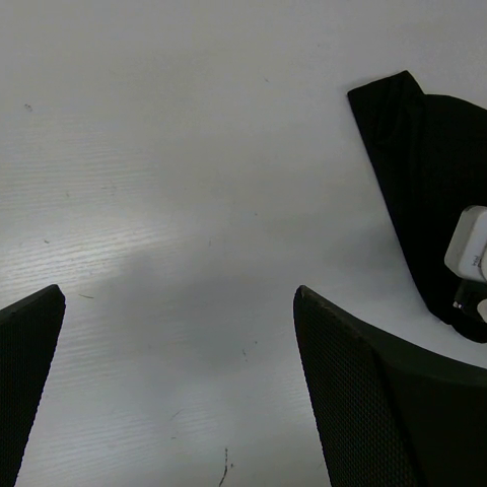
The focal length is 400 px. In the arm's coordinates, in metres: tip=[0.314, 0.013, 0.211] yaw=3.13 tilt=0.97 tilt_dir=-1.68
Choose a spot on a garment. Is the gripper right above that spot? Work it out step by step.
Garment: at (442, 152)
Where the gripper would land: (153, 285)
Error right in the image ≈ 0.279 m
Error up in the image ≈ 0.131 m
Image right, in the arm's axes = (cos(yaw), sin(yaw)) = (cos(3.13), sin(3.13)) = (-1.000, 0.012)
Image up, in the arm's axes = (-sin(yaw), cos(yaw)) = (-0.012, -1.000)
Move = error right · image right + error up · image up = 0.279 · (-1.000, 0.012) + 0.131 · (-0.012, -1.000) = (-0.281, -0.128) m
Target = tip + move = (0.314, 0.013) + (-0.281, -0.128) = (0.033, -0.115) m
Length of the move = √((-0.281)² + (-0.128)²) = 0.309 m
Lined up (within 0.02 m)? 0.309 ≥ 0.02, so no
